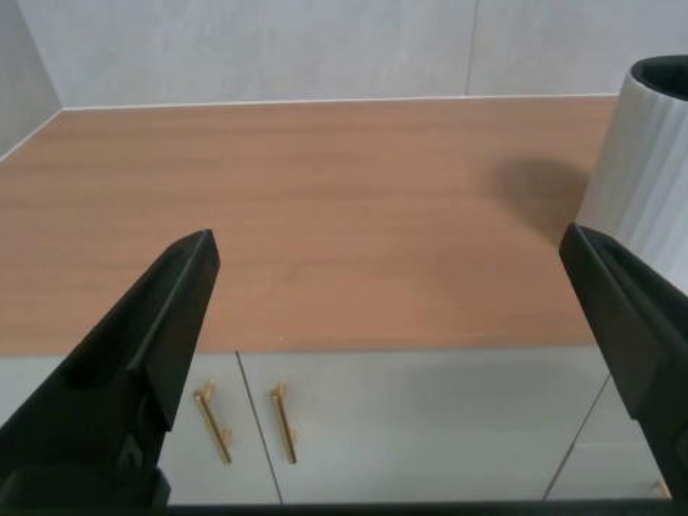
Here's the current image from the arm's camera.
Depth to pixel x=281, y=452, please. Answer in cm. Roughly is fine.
61

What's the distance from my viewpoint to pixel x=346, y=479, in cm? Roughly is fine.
67

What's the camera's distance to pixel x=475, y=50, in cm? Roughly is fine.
86

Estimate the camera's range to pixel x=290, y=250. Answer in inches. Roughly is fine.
21

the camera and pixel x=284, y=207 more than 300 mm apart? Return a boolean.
true

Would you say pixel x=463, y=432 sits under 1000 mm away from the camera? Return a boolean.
true

